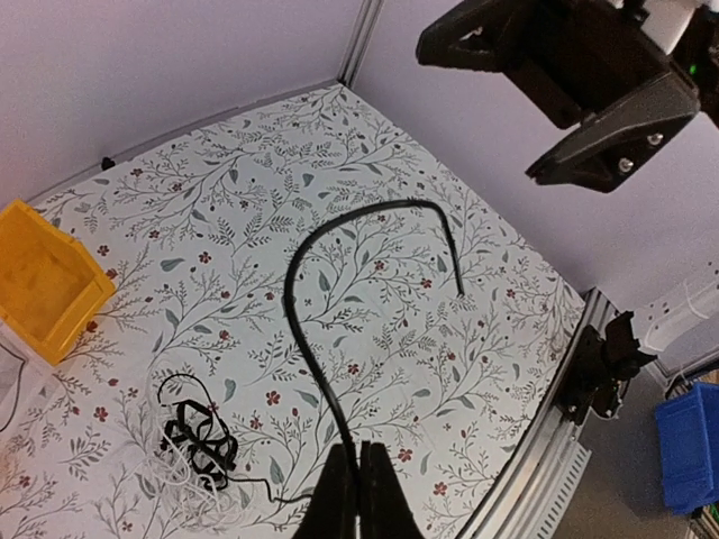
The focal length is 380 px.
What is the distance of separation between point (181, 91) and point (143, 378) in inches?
17.76

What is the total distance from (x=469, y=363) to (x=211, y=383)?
1.108ft

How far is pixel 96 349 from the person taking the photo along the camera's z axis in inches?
14.31

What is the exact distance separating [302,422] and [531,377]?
0.350 metres

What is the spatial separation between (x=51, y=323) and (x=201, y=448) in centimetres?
23.6

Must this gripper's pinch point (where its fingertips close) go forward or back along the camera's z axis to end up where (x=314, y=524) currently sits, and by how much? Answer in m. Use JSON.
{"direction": "back", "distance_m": 0.035}

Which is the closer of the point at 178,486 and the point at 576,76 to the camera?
the point at 576,76

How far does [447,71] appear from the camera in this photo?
68.5 centimetres

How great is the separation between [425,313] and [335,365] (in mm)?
155

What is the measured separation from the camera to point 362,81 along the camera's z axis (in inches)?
32.65

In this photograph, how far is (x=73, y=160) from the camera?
0.466 metres

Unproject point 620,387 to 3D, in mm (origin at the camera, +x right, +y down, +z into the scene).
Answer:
(482, 225, 558)

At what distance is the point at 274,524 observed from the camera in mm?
328

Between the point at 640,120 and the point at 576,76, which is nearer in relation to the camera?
the point at 640,120

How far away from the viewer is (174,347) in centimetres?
39.9

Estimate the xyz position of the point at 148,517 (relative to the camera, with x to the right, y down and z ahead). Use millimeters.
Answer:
(-210, 257, 291)

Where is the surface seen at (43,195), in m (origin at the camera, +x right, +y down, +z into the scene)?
(-0.480, -0.105, 0.447)

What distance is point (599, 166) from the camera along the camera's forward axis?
0.478ft

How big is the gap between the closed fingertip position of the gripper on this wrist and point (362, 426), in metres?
0.352

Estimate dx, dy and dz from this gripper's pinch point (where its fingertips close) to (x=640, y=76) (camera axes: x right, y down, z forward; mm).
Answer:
(123, -133, 27)

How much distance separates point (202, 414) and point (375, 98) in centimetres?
74.7

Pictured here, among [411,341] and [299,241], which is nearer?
[411,341]

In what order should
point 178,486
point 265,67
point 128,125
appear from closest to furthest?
1. point 178,486
2. point 128,125
3. point 265,67

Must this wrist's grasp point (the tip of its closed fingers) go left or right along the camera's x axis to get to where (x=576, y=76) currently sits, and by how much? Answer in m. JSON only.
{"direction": "right", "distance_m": 0.109}

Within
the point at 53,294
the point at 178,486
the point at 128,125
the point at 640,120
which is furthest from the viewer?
the point at 128,125

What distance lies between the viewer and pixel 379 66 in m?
0.779

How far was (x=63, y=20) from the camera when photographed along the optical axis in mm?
302
